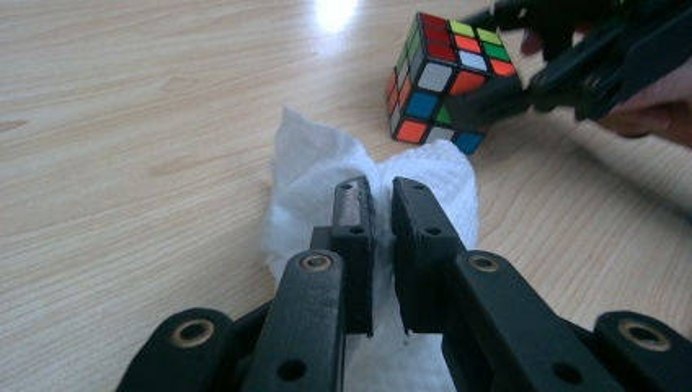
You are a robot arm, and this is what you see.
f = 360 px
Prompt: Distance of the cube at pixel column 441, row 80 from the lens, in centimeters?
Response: Approximately 19.0cm.

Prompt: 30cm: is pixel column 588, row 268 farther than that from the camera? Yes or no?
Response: no

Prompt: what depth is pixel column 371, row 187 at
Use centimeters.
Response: Roughly 10.3cm.

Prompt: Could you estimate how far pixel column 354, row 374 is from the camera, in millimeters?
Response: Close to 89mm.

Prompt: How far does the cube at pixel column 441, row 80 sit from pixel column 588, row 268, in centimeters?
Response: It comes to 13.2cm.

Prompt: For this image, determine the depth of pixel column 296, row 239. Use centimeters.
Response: Pixel column 296, row 239 sits about 11.3cm away.

